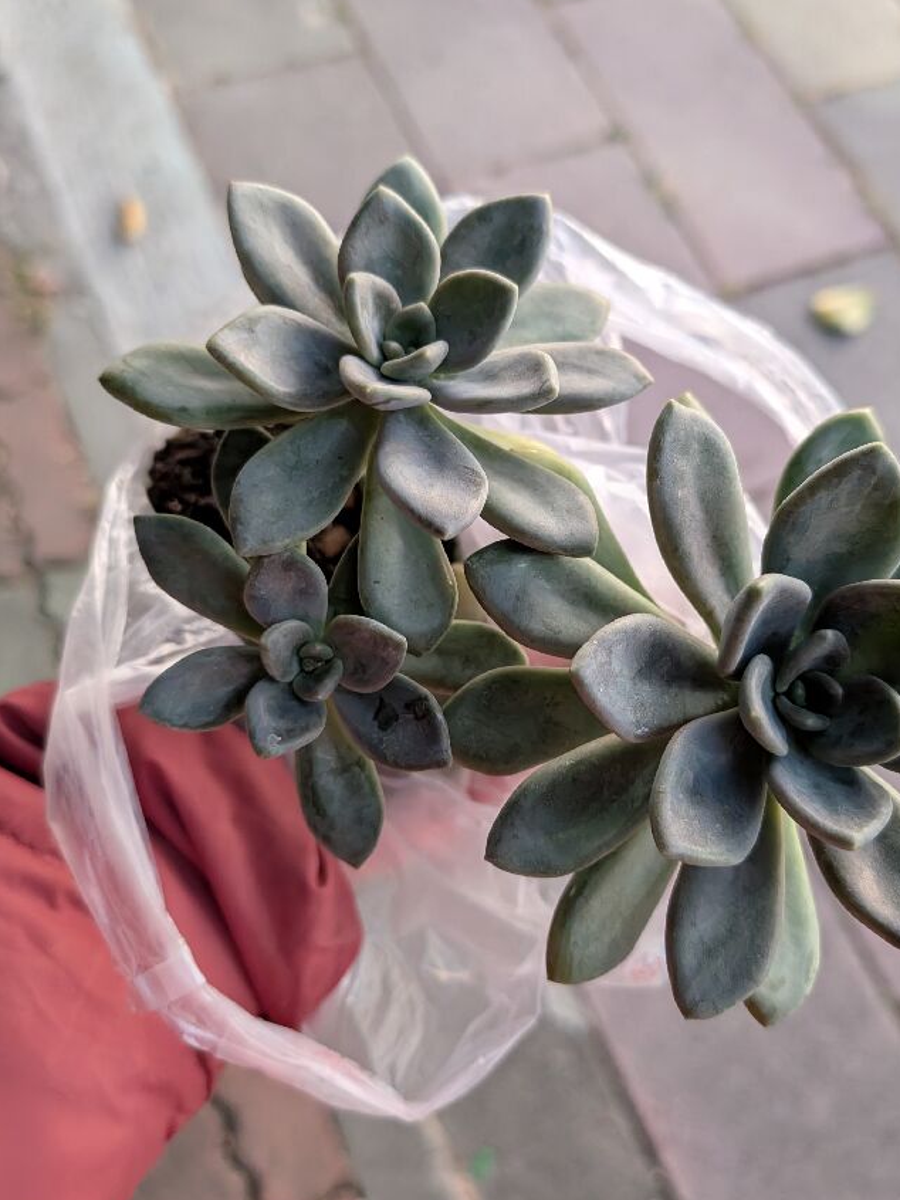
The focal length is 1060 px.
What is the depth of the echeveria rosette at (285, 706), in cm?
30.5
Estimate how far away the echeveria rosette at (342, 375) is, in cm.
29.5
